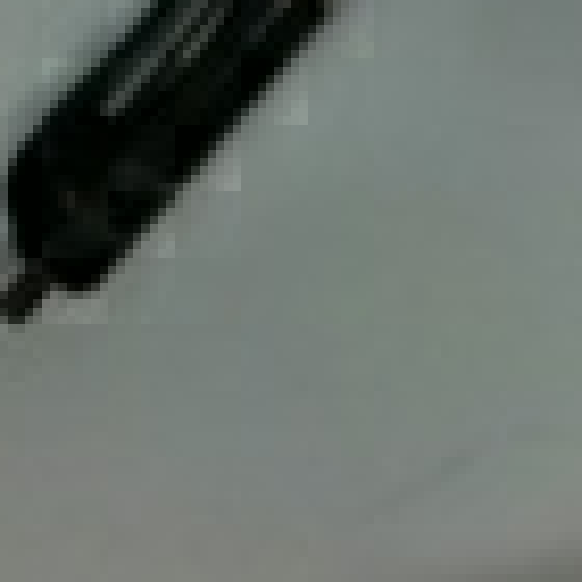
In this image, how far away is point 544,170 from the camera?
145 millimetres

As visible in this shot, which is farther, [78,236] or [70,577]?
[70,577]

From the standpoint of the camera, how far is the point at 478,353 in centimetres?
15.4

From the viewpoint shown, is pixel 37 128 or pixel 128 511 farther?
pixel 128 511

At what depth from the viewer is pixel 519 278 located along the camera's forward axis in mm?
150

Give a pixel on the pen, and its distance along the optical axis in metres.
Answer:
[162,112], 0.139 metres

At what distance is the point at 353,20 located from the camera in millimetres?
140

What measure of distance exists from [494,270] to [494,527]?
0.119 ft

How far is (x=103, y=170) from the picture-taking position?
141 millimetres

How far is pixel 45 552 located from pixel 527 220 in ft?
0.253

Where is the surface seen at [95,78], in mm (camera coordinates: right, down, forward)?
(-21, -23, 141)

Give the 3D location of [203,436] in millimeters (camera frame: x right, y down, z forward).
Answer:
(-11, 19, 161)

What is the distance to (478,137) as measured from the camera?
144 millimetres

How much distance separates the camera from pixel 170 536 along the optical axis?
167 mm

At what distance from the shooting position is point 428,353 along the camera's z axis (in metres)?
0.155

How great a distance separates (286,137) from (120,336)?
33mm

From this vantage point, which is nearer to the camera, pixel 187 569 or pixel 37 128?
pixel 37 128

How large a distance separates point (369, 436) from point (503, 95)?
0.047 meters
